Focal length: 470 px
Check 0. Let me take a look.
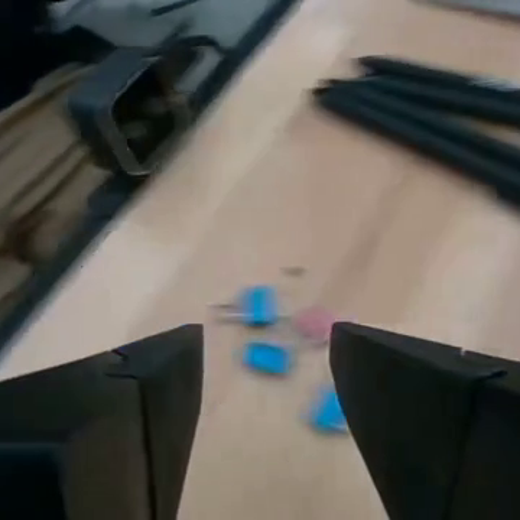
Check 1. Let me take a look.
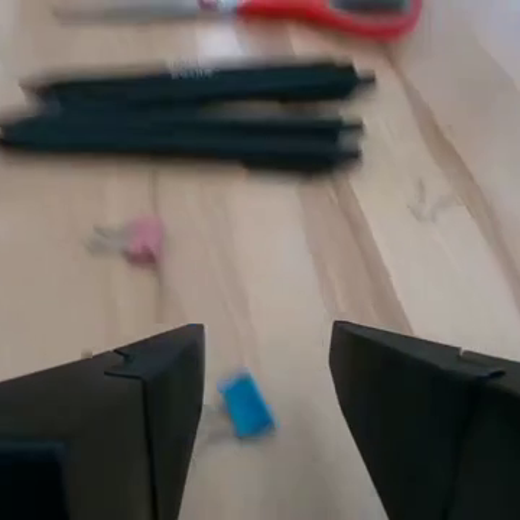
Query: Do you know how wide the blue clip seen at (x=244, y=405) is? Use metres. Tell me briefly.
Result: Somewhere near 0.011 m.
